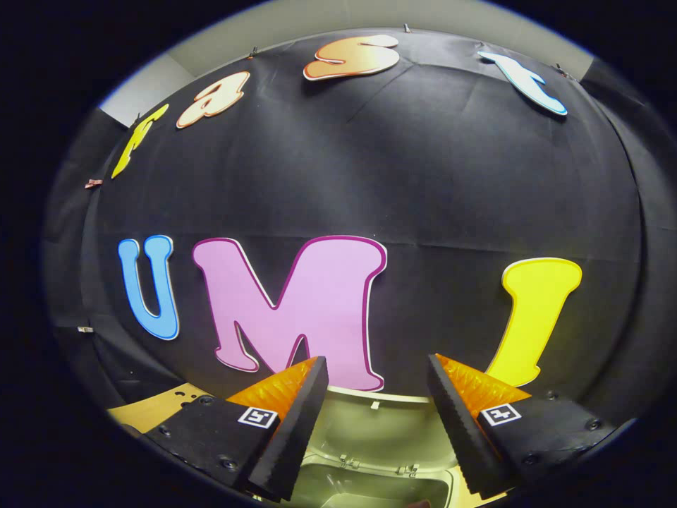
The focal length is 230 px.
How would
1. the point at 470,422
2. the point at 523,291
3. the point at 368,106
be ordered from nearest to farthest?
the point at 470,422 < the point at 523,291 < the point at 368,106

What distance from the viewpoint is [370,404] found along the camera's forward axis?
0.124 meters

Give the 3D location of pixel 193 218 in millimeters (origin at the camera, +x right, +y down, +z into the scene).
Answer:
(-275, -76, 352)

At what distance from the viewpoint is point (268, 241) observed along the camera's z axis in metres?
0.311

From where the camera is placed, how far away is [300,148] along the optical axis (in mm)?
299

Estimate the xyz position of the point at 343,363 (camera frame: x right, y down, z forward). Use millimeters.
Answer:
(2, 180, 294)

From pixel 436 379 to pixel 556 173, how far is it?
36.5 cm

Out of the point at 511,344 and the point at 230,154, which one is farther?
the point at 230,154

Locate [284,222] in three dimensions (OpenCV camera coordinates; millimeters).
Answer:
(-76, -49, 304)

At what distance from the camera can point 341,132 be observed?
28.5 centimetres

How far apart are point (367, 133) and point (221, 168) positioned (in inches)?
10.08

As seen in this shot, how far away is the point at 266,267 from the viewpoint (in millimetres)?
313

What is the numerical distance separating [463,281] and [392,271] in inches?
3.64

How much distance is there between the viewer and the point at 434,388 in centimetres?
10.2

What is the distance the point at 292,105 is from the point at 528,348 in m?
0.597

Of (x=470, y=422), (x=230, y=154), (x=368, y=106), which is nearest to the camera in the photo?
(x=470, y=422)

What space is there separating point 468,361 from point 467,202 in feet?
0.835

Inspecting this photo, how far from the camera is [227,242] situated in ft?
1.081

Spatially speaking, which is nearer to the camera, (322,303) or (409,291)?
(409,291)

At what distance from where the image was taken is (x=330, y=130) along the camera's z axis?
0.289 metres

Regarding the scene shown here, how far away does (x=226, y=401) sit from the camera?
68mm

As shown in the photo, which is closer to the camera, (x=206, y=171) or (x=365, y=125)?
(x=365, y=125)

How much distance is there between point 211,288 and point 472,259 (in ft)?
1.329
